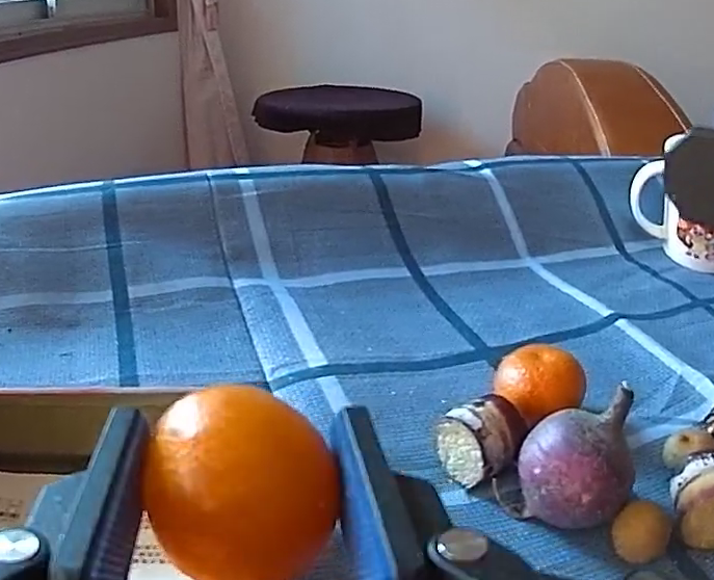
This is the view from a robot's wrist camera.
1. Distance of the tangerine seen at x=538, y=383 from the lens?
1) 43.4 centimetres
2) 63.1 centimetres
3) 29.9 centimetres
3
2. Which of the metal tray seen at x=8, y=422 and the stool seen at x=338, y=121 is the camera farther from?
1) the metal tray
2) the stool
2
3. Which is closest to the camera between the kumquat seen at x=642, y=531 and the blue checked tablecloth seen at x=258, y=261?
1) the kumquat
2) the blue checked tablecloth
1
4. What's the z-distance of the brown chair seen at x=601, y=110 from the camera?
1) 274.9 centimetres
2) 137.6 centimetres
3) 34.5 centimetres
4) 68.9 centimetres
2
